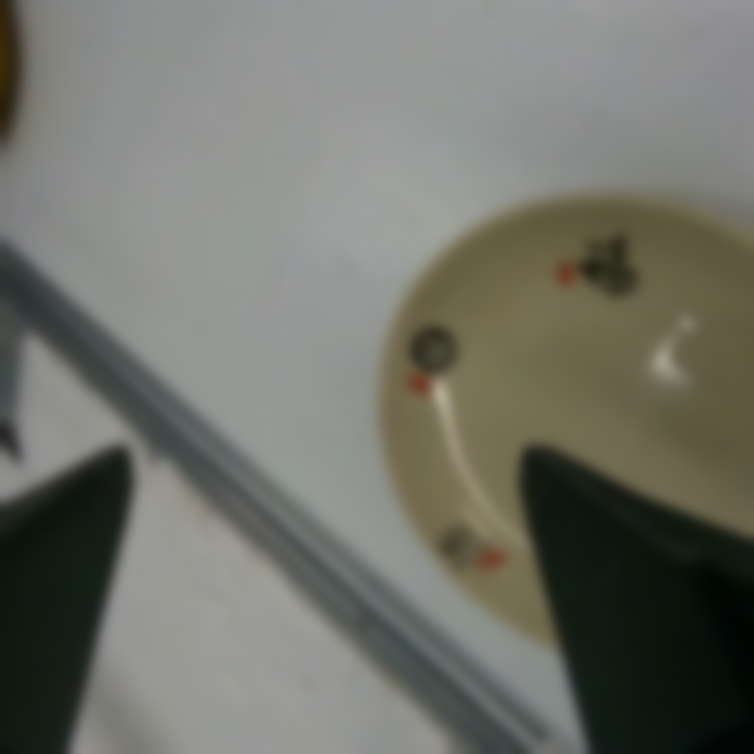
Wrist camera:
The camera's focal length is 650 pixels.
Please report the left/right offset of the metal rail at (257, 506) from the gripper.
Left by 34 mm
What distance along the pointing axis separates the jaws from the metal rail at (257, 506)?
82 mm
